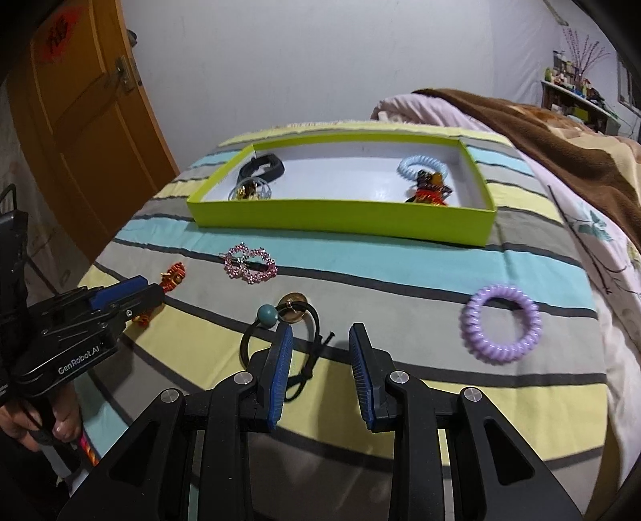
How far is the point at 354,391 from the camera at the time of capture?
0.115 meters

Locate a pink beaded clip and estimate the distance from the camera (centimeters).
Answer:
[250, 265], 18.3 centimeters

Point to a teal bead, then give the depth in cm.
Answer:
(268, 315), 14.4 cm

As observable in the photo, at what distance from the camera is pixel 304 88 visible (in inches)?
39.85

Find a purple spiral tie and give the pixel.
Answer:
(501, 325)

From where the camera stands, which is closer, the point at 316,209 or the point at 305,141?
the point at 316,209

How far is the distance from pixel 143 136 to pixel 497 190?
1.159 metres

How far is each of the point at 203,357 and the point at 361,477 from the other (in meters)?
0.117

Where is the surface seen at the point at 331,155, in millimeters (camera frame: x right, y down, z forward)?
(16, -144, 290)

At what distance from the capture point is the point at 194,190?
0.319m

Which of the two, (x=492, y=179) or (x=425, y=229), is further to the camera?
(x=492, y=179)

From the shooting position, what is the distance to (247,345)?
13.8 centimetres

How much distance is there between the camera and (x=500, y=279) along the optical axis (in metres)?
0.136

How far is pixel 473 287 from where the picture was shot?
0.138 meters

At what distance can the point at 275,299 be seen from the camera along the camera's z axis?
0.163 m

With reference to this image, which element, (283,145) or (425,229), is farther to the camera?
(283,145)

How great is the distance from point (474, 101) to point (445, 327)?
2.213ft

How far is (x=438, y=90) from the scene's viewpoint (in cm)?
49.5

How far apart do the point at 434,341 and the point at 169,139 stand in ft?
4.909

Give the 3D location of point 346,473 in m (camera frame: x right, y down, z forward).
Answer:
(0.013, 0.096, 0.086)
